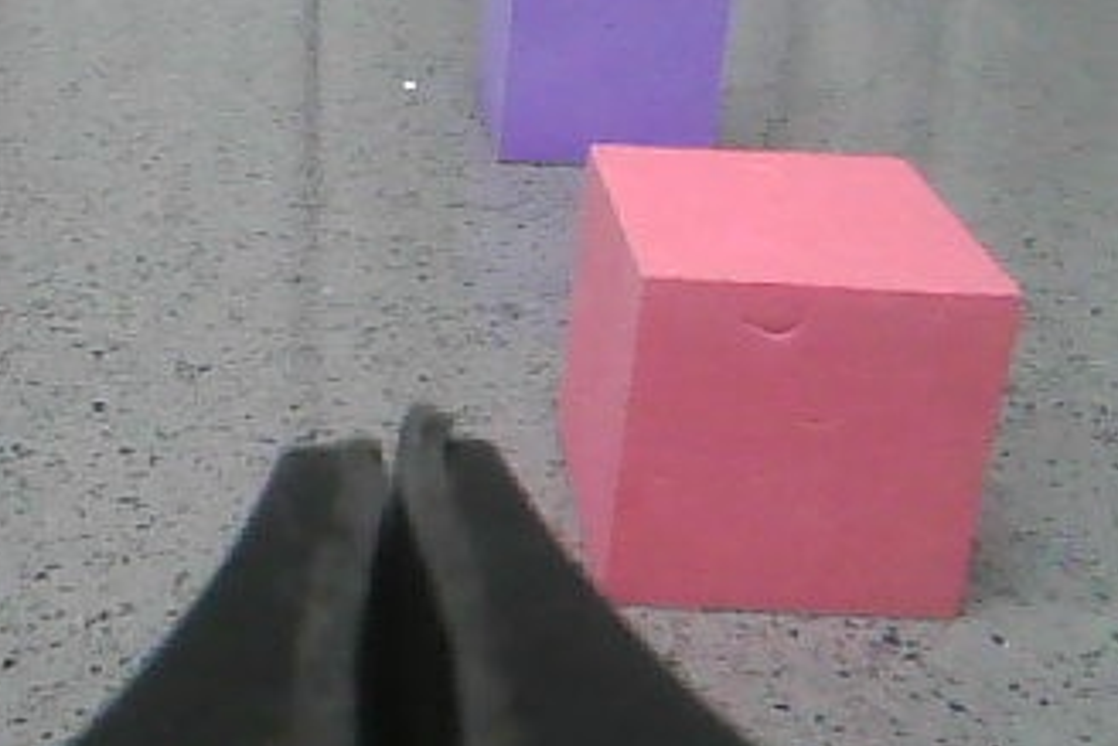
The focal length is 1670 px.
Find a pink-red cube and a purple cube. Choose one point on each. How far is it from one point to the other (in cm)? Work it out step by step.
Pink-red cube: pixel (795, 328), depth ≈ 25.7 cm
Purple cube: pixel (605, 39), depth ≈ 45.8 cm
Offset across the image ≈ 6.0 cm
Depth offset = 45.8 − 25.7 = 20.1 cm
Straight-line distance = √(offset across the image² + depth offset²) = √(6.0² + 20.1²) = 21.0 cm
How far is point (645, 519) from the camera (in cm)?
27.1
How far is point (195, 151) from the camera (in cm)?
46.5
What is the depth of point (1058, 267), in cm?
42.2
